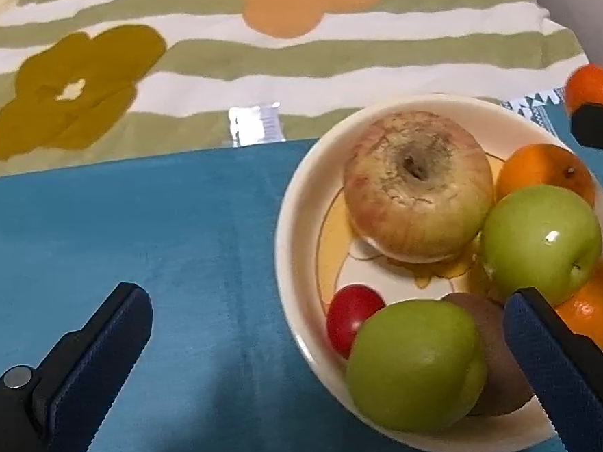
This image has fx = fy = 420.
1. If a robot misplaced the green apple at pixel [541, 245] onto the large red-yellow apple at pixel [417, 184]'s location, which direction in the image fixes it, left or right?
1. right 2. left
1.
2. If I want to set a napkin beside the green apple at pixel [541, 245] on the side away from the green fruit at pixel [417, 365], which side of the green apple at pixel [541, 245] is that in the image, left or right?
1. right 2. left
1.
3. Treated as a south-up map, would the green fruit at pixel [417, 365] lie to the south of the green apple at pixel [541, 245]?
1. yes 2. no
2.
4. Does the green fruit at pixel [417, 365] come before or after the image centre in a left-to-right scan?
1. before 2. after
2.
